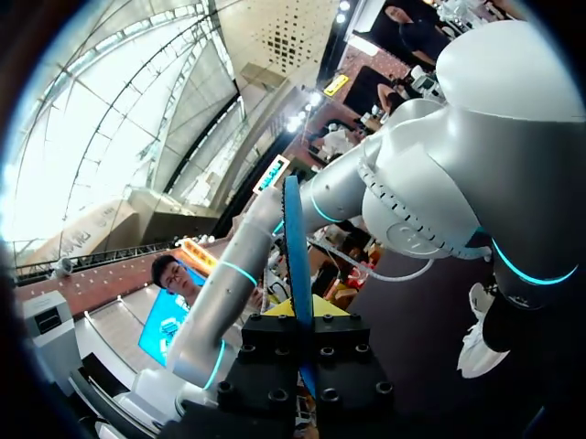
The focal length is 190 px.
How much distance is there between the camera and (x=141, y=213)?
3.728m

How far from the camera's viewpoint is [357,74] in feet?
16.280

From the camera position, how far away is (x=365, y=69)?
4.818 metres

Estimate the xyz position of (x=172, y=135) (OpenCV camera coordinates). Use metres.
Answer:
(-3.620, -2.419, 3.875)

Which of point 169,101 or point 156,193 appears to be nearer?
point 169,101

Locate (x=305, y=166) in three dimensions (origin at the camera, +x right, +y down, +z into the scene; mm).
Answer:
(-39, -2131, 6842)

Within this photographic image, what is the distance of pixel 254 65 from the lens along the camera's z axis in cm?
458.6

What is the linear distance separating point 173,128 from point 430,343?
5897 millimetres

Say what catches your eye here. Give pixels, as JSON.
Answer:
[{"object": "insole", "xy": [293, 248]}]

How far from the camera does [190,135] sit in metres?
4.552

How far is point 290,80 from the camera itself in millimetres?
5203

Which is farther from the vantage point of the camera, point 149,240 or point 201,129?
point 201,129

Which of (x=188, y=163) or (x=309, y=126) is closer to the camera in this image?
(x=188, y=163)

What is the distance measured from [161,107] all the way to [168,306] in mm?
4550

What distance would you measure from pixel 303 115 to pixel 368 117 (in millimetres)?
2632

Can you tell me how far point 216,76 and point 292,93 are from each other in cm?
277.9

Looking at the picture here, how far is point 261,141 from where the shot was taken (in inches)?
261.46

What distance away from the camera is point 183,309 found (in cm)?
118.6
